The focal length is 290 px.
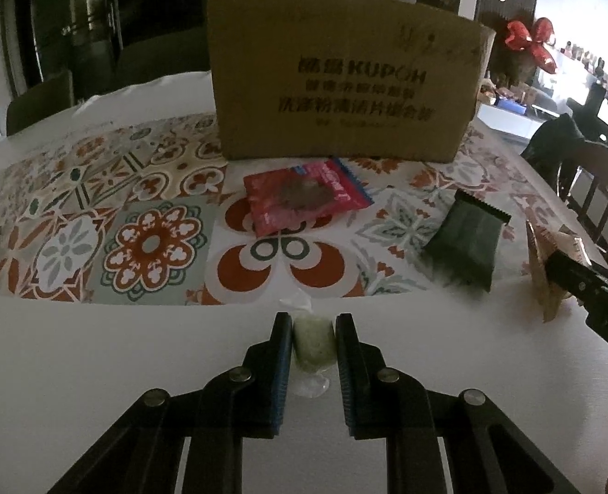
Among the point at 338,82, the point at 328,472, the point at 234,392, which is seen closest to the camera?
the point at 234,392

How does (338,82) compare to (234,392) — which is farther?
(338,82)

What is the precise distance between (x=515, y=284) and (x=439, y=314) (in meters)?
0.073

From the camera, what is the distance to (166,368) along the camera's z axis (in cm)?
12.2

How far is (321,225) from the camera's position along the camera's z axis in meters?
0.190

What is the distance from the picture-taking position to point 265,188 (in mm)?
190

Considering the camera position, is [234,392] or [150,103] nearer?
[234,392]

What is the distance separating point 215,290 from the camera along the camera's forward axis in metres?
0.154

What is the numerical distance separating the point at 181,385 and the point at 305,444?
6.5 centimetres

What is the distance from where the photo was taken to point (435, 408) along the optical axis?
0.061m

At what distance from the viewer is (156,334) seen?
13.4 centimetres

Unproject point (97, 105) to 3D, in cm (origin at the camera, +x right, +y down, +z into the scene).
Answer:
(-45.7, -31.2, 44.5)

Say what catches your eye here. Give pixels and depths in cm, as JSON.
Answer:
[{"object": "small pale green wrapped candy", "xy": [314, 344], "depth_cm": 10.9}, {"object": "dark green packet", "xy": [466, 238], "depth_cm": 17.0}, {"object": "red snack packet", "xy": [305, 198], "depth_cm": 18.5}, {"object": "patterned mat", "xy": [86, 231], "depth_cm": 18.5}, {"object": "cardboard box", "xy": [344, 84], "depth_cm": 19.2}]

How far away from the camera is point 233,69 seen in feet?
0.579

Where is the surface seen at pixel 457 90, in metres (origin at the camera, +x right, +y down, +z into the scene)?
(0.129, -0.134, 0.190)

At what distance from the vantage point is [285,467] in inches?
3.71

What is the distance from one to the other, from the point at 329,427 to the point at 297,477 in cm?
2.8

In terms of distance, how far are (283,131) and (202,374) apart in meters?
0.191
